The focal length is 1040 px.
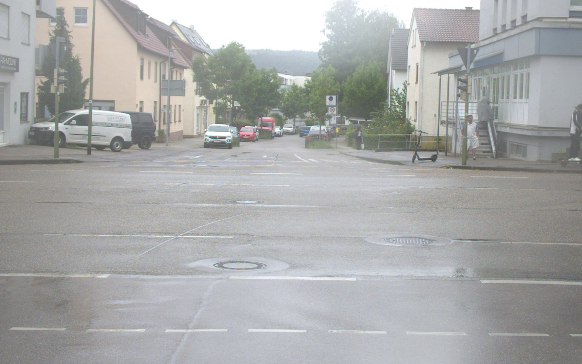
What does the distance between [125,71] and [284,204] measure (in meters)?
46.8

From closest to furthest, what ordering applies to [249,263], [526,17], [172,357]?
[172,357]
[249,263]
[526,17]

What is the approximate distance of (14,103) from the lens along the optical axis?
1712 inches

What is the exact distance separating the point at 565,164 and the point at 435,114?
4119 centimetres

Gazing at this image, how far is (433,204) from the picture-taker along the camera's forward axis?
2114 cm

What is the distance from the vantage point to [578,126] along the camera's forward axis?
32.3 meters

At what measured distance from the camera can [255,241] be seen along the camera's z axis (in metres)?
15.7

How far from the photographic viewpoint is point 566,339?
356 inches

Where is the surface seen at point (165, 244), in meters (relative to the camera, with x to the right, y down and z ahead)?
(-1.79, 0.95, 15.16)

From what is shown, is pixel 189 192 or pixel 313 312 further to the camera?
pixel 189 192

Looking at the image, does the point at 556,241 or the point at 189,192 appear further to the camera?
the point at 189,192

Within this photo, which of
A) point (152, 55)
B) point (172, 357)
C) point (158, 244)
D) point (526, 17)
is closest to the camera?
point (172, 357)

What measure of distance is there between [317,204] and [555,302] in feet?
32.7

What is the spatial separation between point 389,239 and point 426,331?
6.64m

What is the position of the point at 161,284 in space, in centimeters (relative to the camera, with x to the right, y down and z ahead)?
(-149, 123, 1207)

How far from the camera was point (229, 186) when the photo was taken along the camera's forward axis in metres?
24.1

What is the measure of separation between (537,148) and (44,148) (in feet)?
62.0

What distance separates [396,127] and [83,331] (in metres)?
69.6

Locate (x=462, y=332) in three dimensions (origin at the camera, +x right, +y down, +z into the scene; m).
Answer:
(1.54, 1.36, 9.23)

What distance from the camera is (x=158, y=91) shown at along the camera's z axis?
71448 millimetres

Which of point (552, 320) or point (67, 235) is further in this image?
point (67, 235)

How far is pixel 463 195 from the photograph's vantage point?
23.0 m

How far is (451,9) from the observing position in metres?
77.6
